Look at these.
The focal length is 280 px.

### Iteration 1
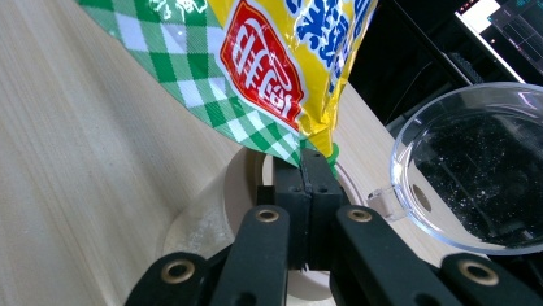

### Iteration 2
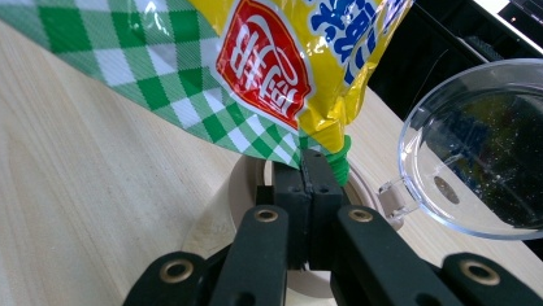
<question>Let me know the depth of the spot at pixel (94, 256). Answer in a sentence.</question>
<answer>From where the picture was taken, the spot at pixel (94, 256) is about 15.1 centimetres away.</answer>
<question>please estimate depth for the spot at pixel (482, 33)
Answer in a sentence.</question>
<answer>The camera is separated from the spot at pixel (482, 33) by 141.1 centimetres.</answer>
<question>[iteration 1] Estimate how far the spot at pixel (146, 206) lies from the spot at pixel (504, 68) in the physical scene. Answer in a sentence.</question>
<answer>The Euclidean distance from the spot at pixel (504, 68) to the spot at pixel (146, 206) measures 172.5 centimetres.</answer>
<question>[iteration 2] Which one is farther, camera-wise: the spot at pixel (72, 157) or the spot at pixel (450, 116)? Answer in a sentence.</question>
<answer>Between the spot at pixel (72, 157) and the spot at pixel (450, 116), the more distant from the lens is the spot at pixel (72, 157).</answer>
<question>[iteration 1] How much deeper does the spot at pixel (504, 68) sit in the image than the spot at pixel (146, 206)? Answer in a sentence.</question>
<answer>The spot at pixel (504, 68) is more remote from the camera than the spot at pixel (146, 206) by 116.4 centimetres.</answer>
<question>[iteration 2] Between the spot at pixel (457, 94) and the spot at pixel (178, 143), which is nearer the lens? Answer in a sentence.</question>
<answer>Between the spot at pixel (178, 143) and the spot at pixel (457, 94), the one closer to the camera is the spot at pixel (457, 94).</answer>
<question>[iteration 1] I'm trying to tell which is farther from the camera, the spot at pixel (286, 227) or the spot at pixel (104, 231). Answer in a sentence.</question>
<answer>Out of the spot at pixel (286, 227) and the spot at pixel (104, 231), the one further from the camera is the spot at pixel (104, 231).</answer>
